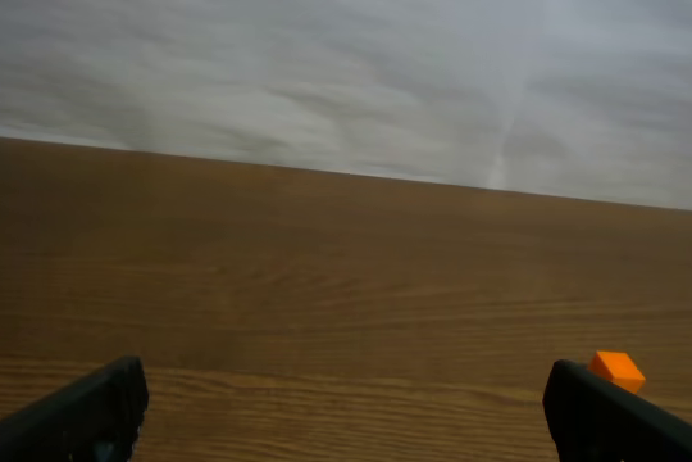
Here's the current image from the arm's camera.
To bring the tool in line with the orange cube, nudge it right.
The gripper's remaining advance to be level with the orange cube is 0.19 meters.
